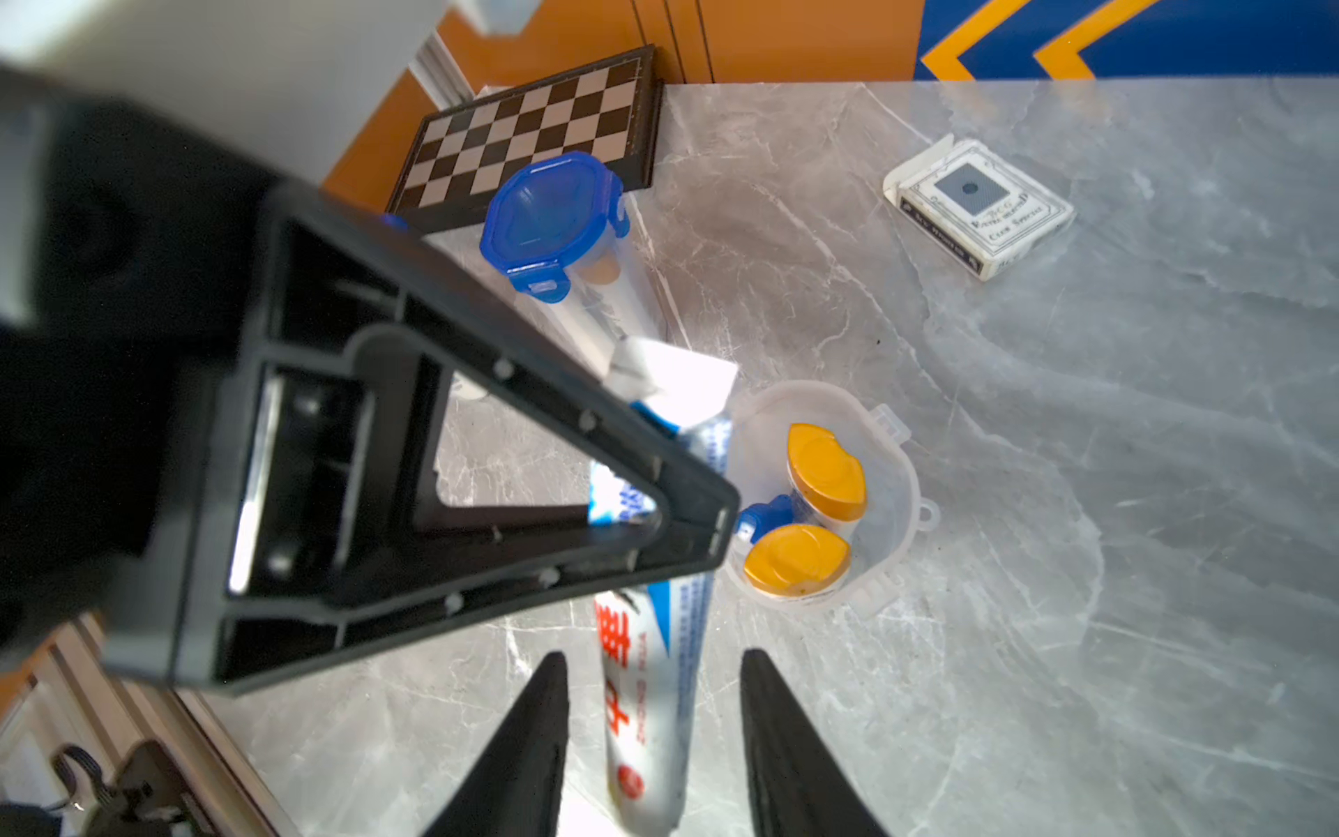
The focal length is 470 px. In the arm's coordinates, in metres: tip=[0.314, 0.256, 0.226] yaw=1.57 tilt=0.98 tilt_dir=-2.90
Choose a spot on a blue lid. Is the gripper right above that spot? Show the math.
Blue lid: pixel (551, 210)
Going straight down, the gripper lands at: (658, 675)
Offset right in the picture ≈ -0.091 m
Offset up in the picture ≈ 0.224 m
Picture right, in the arm's axes = (cos(yaw), sin(yaw)) = (cos(1.57), sin(1.57)) = (0.001, 1.000)
Picture up, in the arm's axes = (-sin(yaw), cos(yaw)) = (-1.000, 0.001)
Move = offset right × picture right + offset up × picture up = -0.091 × (0.001, 1.000) + 0.224 × (-1.000, 0.001) = (-0.224, -0.091) m
New position = tip + move = (0.314, 0.256) + (-0.224, -0.091) = (0.090, 0.165) m
Length of the move = √((-0.224)² + (-0.091)²) = 0.242 m
Lined up (within 0.02 m)? 0.242 ≥ 0.02, so no
